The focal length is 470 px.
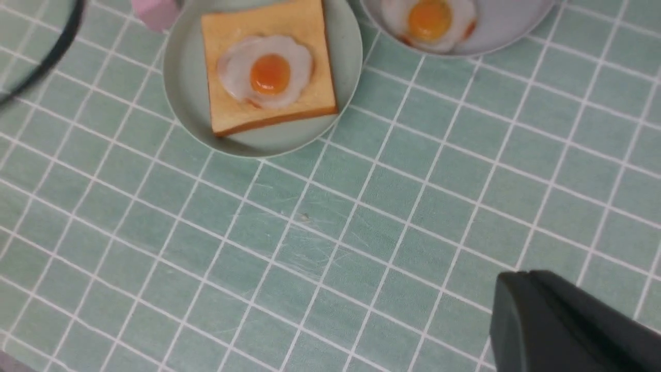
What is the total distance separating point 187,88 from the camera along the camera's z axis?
17.80 inches

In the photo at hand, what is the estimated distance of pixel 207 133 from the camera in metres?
0.439

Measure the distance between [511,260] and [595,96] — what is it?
0.162 metres

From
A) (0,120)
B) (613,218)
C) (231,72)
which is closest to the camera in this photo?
(613,218)

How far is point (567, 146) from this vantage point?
0.406 metres

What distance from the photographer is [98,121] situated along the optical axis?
1.522 feet

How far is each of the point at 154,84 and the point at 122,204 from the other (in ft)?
0.400

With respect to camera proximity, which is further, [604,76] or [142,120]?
[142,120]

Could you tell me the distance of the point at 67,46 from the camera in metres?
0.484

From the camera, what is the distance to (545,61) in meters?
0.422

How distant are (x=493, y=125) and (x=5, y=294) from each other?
479 mm

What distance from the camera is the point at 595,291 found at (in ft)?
1.252

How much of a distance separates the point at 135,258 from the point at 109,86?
17.6 centimetres

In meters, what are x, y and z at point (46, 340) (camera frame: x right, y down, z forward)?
(-0.268, 0.134, 0.429)

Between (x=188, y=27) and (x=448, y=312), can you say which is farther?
(x=188, y=27)

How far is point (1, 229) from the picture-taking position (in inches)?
17.93

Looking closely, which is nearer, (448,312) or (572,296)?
(572,296)

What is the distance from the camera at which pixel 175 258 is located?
0.429 m

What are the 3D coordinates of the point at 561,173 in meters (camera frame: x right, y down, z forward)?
(0.189, -0.018, 0.403)

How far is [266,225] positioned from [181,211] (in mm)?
82

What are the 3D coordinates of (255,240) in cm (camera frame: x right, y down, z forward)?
(-7.6, 4.2, 42.3)

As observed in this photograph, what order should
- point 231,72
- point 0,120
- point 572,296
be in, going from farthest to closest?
1. point 0,120
2. point 231,72
3. point 572,296

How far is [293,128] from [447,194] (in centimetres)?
15.2
